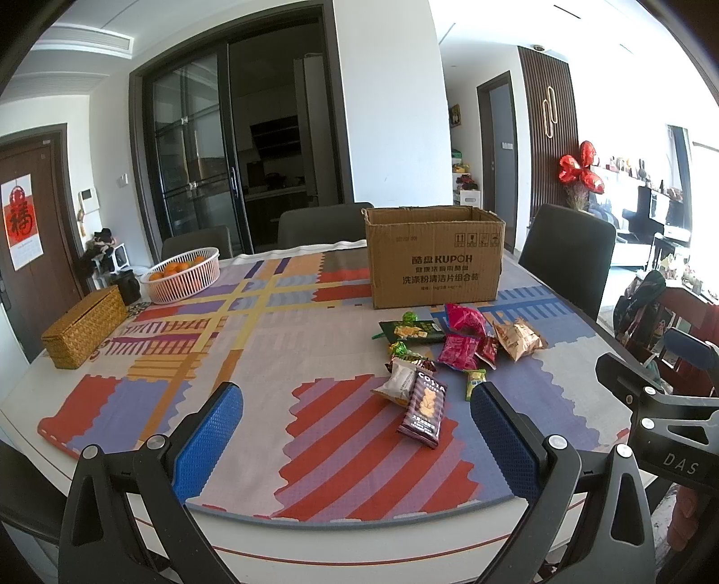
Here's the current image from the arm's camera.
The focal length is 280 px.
the spot at pixel [315, 521] depth (from camera)	7 inches
the cloth-covered table @ [269, 354] depth (from camera)	16 inches
depth reading for the spot at pixel [362, 350]	15 inches
farther item, the Costa packet @ [425, 406] vs the spot at pixel [208, 320]	the spot at pixel [208, 320]
